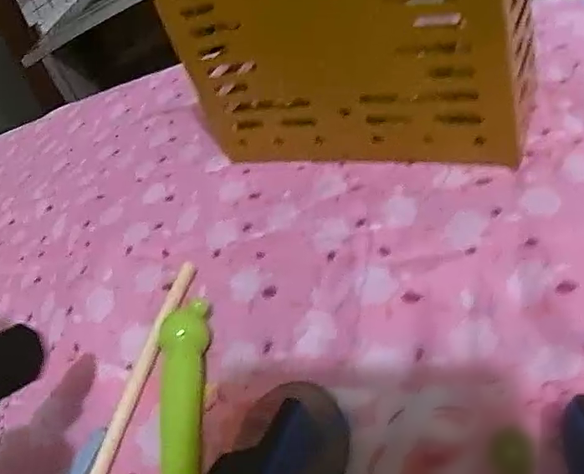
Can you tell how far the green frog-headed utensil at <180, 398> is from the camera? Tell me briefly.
It's roughly 161 millimetres from the lens.

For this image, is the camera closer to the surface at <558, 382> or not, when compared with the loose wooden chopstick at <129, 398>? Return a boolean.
true

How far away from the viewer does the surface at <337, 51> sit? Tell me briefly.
193 millimetres or so.

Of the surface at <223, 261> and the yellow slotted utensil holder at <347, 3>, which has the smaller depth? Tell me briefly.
I'd say the yellow slotted utensil holder at <347, 3>.

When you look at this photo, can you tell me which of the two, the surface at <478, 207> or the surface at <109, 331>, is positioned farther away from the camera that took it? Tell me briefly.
It would be the surface at <109, 331>.

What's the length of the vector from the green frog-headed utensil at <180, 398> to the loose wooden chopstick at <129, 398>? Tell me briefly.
The distance is about 27 millimetres.

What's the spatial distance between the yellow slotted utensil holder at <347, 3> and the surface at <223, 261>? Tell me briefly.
Close to 111 millimetres.

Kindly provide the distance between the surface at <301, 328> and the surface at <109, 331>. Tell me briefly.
Straight line: 92 millimetres.

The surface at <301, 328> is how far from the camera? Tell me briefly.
Looks like 171 millimetres.

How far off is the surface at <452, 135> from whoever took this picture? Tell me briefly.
I'd estimate 196 millimetres.

